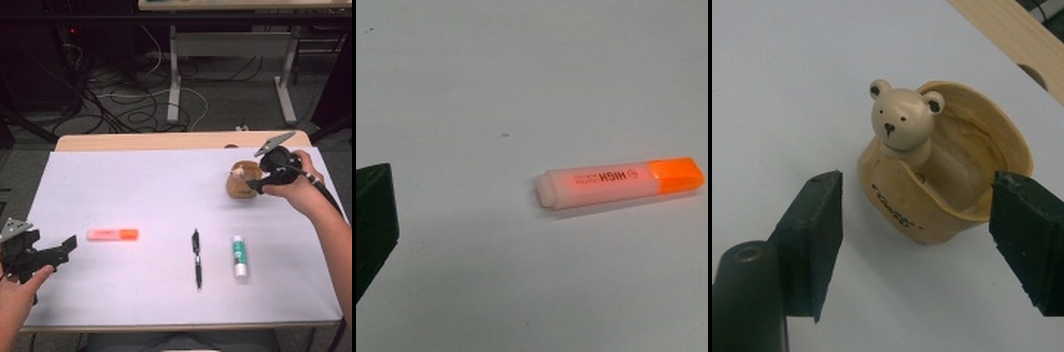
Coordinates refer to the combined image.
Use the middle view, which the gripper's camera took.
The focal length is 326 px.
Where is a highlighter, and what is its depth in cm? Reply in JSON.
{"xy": [620, 182], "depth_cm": 20.8}
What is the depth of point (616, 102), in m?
0.281
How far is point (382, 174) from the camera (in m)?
0.081
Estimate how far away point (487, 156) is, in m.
0.218
